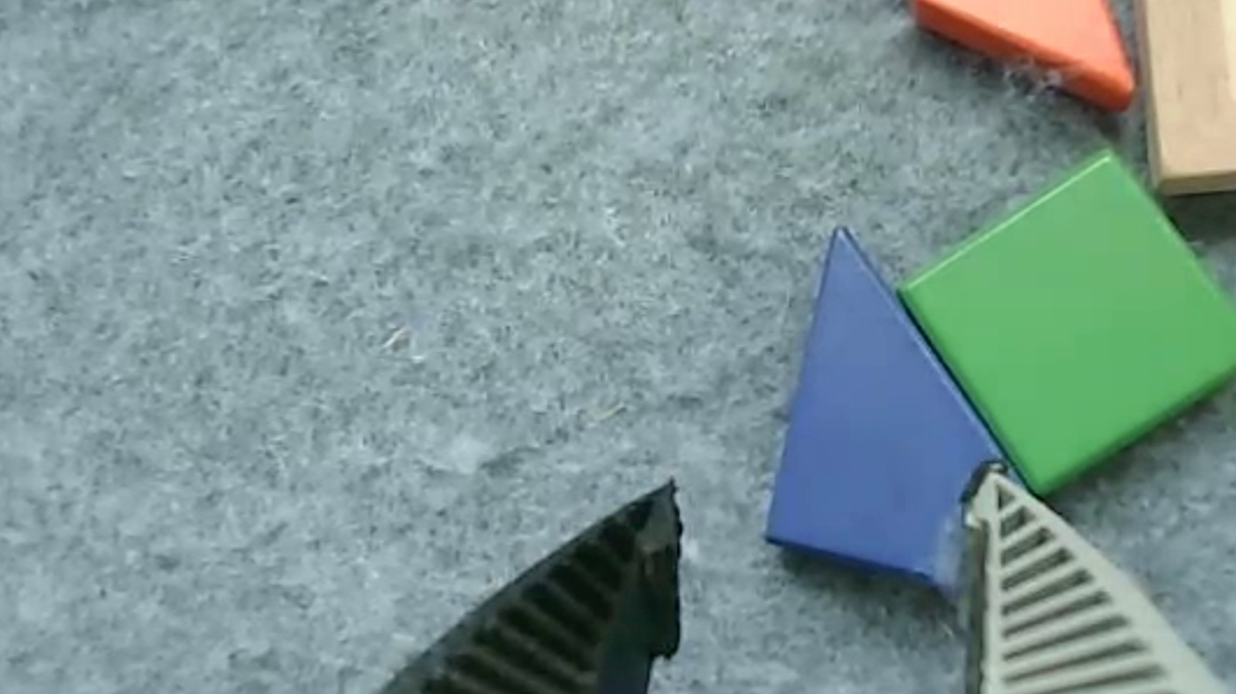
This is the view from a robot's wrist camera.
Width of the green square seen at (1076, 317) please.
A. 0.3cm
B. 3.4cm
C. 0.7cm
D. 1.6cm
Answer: B. 3.4cm
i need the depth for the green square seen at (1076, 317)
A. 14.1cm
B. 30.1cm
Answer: A. 14.1cm
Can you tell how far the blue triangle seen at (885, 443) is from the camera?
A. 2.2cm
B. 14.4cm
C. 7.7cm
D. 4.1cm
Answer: B. 14.4cm
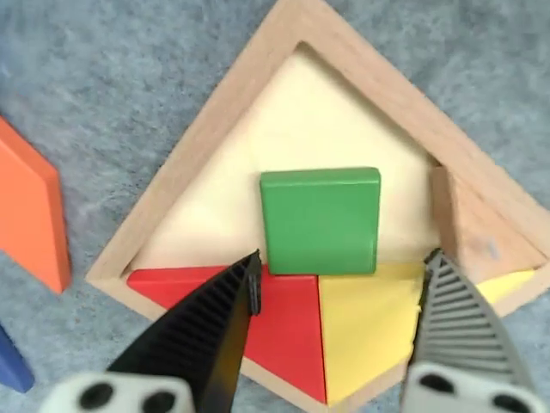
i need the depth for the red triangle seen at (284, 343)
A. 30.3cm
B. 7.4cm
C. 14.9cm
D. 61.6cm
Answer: C. 14.9cm
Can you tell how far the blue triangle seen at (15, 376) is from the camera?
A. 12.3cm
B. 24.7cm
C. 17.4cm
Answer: C. 17.4cm
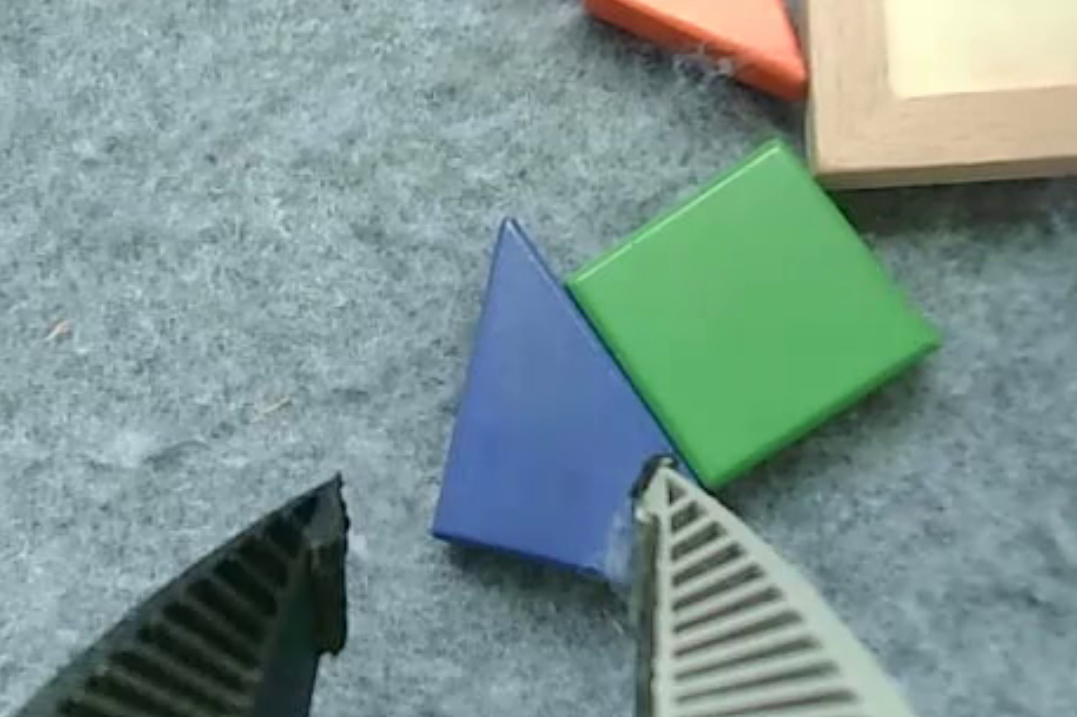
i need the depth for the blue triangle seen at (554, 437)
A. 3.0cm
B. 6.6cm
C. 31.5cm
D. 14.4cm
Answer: D. 14.4cm
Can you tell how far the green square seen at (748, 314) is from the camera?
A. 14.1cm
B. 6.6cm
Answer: A. 14.1cm
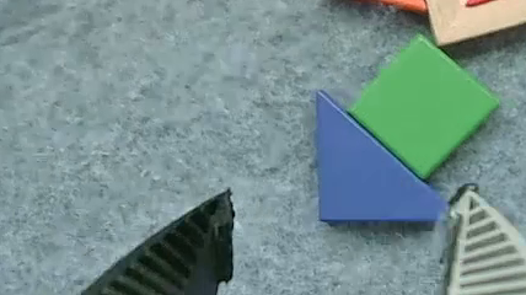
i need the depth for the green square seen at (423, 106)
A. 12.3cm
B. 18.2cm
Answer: B. 18.2cm
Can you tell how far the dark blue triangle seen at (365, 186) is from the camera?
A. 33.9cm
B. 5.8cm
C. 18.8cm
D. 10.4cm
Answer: C. 18.8cm
